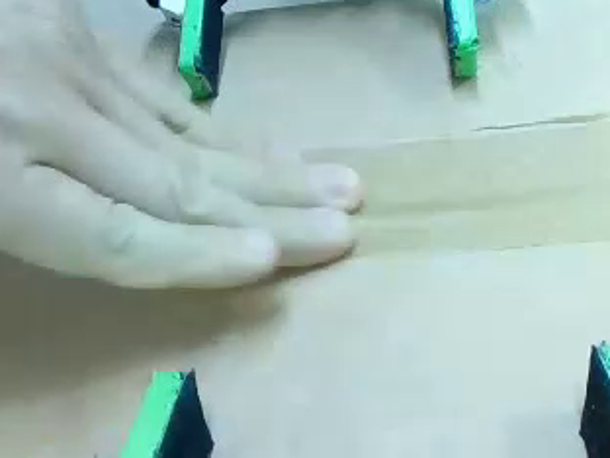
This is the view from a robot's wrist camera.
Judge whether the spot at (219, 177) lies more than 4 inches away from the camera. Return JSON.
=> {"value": true}
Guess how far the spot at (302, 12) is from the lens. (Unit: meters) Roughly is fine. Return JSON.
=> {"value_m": 0.28}
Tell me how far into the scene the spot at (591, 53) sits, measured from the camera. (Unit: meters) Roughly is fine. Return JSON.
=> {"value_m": 0.24}
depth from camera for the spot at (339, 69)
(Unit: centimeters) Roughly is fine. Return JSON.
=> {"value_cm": 25}
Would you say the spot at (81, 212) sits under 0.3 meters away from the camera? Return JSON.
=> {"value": true}
